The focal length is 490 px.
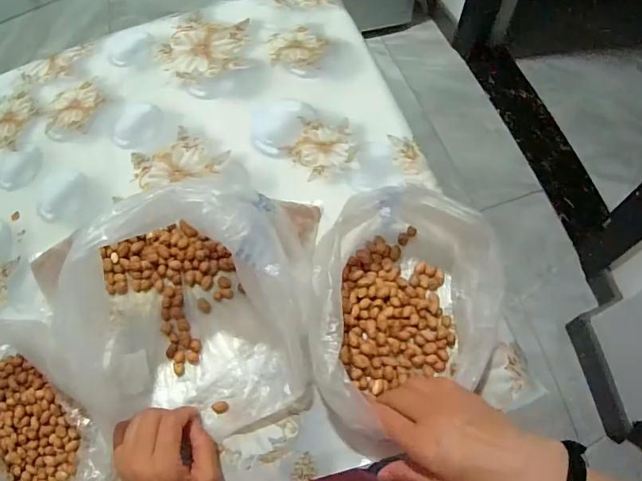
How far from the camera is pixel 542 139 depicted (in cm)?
123.0

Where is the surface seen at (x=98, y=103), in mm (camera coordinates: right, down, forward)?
(-289, -175, 566)

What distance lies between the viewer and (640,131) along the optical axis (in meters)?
1.219

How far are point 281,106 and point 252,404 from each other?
1.117 ft

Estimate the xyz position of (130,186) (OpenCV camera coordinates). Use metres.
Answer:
(-0.214, -0.060, 0.516)

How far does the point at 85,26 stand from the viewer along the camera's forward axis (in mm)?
1511

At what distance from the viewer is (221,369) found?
1.404 feet

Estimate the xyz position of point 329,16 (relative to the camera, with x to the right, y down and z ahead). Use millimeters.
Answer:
(11, -314, 632)

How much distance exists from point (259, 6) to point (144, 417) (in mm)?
558

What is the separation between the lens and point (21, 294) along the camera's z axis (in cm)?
45.8

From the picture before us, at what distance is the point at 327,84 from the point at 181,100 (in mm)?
183

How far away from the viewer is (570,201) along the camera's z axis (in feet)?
3.710

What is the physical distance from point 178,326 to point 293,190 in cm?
18.4

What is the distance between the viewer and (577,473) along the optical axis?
289 mm

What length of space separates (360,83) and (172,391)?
0.415 meters

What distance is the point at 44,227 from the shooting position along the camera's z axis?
0.493 meters

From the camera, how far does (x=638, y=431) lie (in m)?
0.801

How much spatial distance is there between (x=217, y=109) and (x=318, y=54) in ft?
0.504
